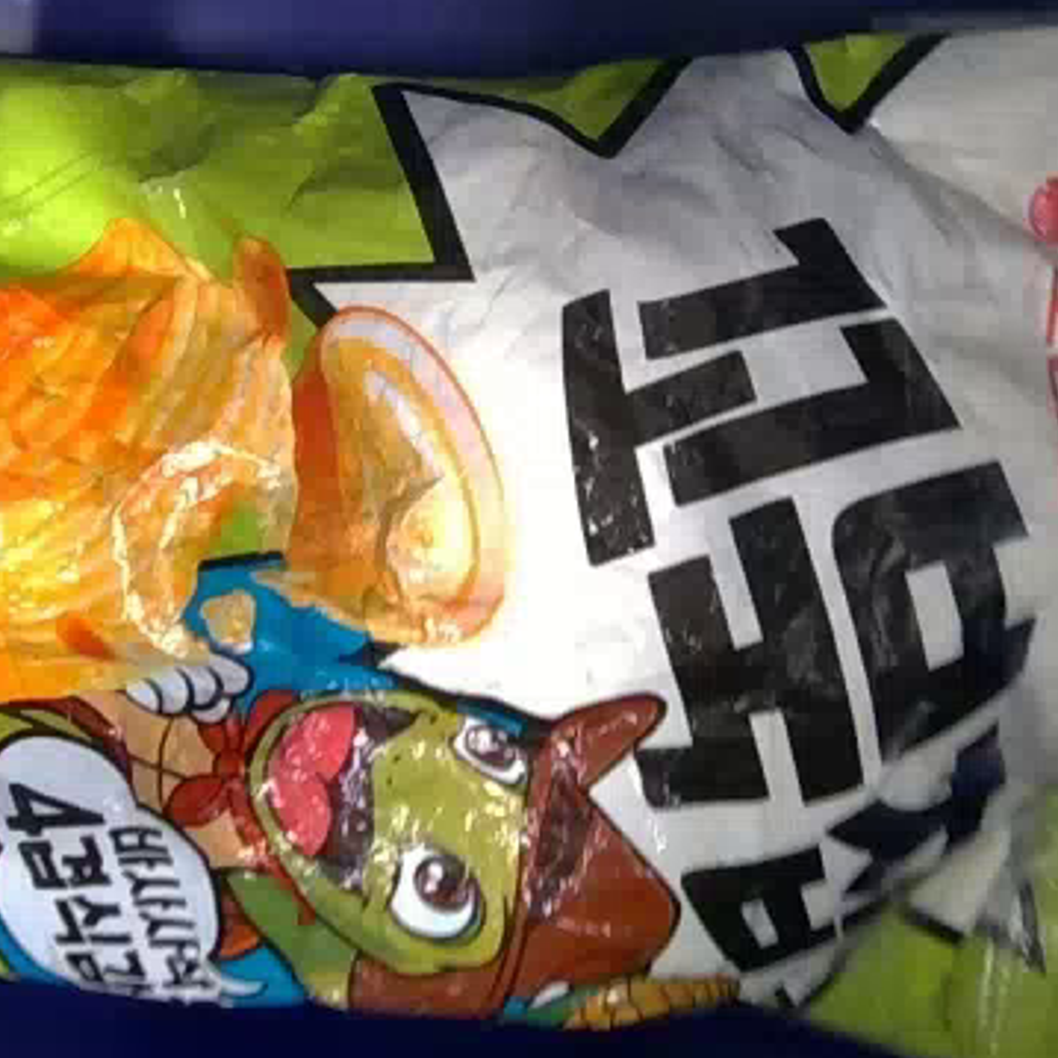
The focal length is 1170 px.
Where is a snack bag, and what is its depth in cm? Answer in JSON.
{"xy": [546, 549], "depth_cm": 15.2}
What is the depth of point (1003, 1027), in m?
0.19
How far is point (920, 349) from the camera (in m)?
0.15
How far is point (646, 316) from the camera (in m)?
0.15
